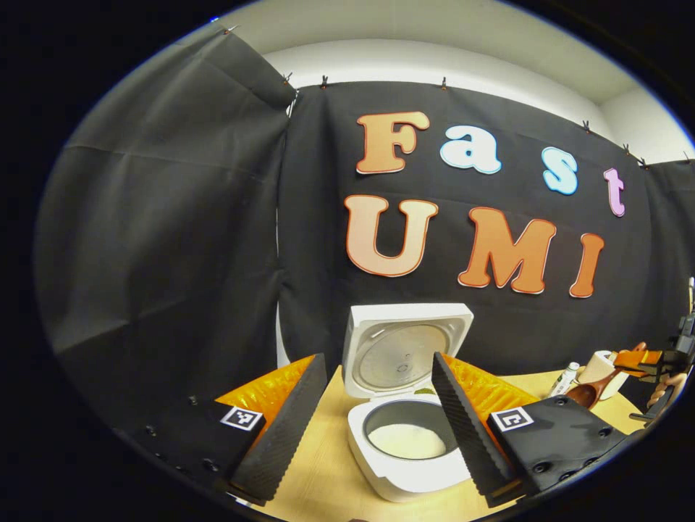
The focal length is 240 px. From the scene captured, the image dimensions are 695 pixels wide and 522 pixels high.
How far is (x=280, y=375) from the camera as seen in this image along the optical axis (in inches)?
4.53

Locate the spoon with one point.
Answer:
(584,395)

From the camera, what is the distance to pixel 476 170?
67.6 cm

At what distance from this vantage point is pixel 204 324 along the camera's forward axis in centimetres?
56.1

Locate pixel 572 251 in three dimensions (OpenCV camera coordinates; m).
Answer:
(0.857, -0.046, 0.576)

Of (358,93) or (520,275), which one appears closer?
(520,275)

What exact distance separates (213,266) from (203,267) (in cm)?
3.9

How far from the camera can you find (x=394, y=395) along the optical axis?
411 millimetres

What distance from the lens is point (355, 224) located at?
84.1cm

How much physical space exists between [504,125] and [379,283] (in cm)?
90.0

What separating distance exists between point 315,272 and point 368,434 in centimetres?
69.2

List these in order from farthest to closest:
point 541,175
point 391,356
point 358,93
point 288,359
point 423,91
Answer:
point 288,359
point 358,93
point 423,91
point 541,175
point 391,356

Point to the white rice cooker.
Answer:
(401,464)

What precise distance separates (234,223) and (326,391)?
0.663m

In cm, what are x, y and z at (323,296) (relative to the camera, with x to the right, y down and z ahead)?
(-10.0, 16.5, 95.0)

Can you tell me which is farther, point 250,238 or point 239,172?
point 250,238

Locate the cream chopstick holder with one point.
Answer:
(599,366)

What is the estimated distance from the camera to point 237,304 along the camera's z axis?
0.703m

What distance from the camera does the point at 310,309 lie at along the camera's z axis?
0.959m

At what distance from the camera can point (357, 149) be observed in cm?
79.9
